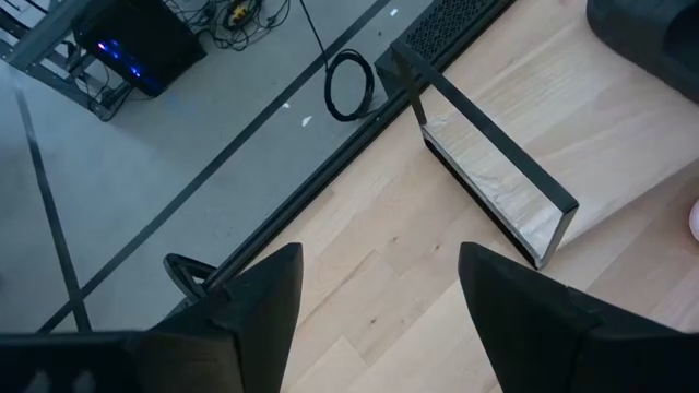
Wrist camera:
[request] Give the lateral move that would center the gripper on the black slide at 647,28.
[reply] To line the gripper up with the black slide at 647,28, it needs to move 27.8 cm right.
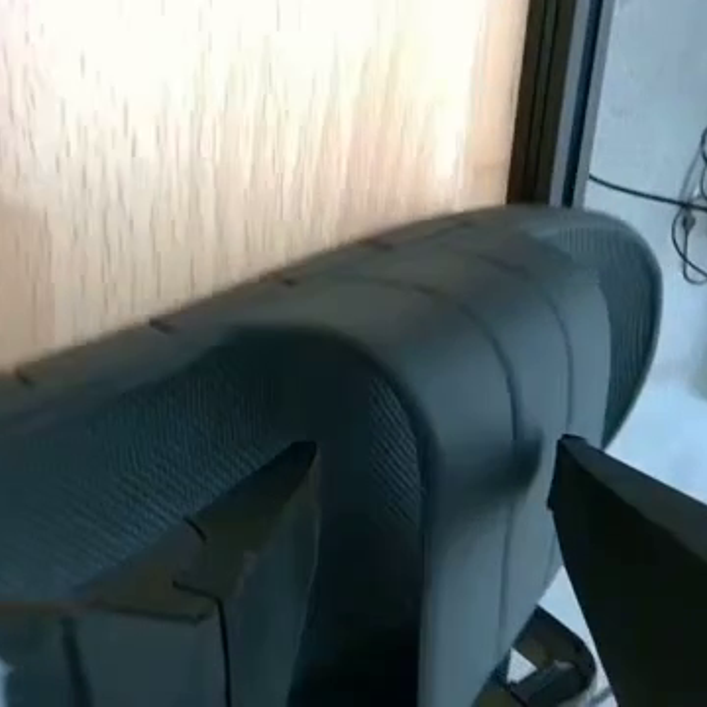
[request] Give the lateral move that would center the gripper on the textured slide.
[reply] To line the gripper up with the textured slide, it needs to move 0.1 cm right.
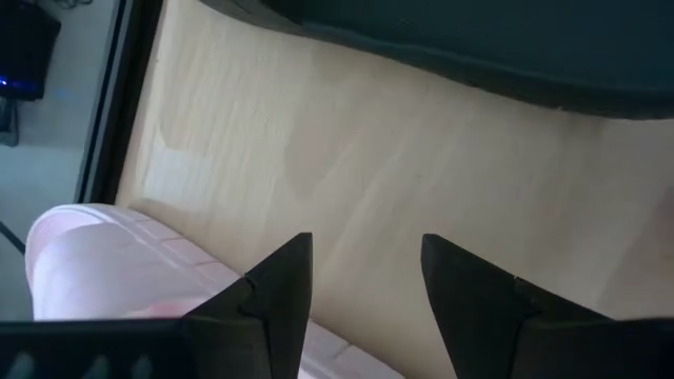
[request] Give the lateral move that would center the gripper on the black slide at 574,56.
[reply] To line the gripper up with the black slide at 574,56, it needs to move 7.4 cm right.
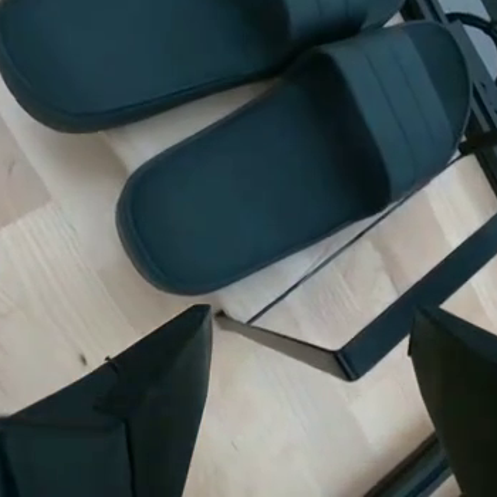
[request] Give the lateral move that would center the gripper on the strap at 378,58.
[reply] To line the gripper up with the strap at 378,58, it needs to move 4.9 cm right.
